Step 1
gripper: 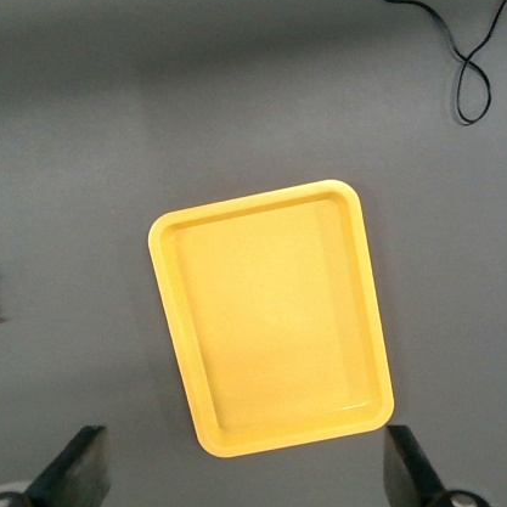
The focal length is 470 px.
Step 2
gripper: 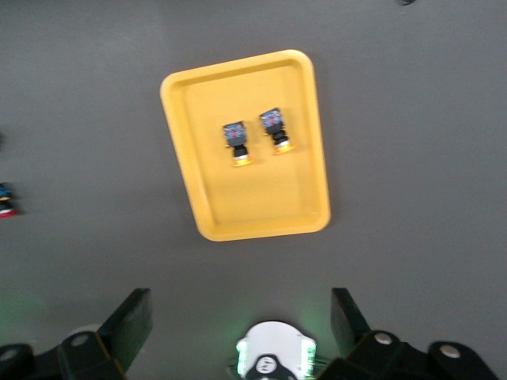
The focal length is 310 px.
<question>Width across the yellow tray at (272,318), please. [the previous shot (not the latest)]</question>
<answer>Around 0.265 m.</answer>
